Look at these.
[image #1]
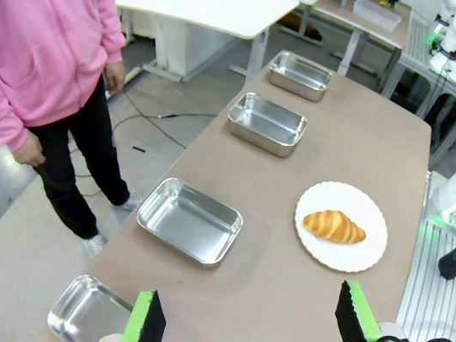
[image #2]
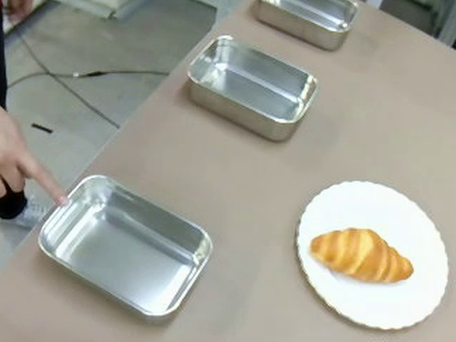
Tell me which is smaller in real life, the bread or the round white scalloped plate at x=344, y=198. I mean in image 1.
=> the bread
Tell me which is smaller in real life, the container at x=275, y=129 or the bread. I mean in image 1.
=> the bread
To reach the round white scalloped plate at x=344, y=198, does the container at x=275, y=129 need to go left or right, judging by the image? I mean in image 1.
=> right
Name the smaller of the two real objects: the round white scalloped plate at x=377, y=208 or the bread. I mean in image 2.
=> the bread
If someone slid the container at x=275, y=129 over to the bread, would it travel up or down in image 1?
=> down
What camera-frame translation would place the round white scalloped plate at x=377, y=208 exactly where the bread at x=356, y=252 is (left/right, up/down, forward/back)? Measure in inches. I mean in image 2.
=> 2.3 inches to the left, 2.3 inches down and 2.9 inches back
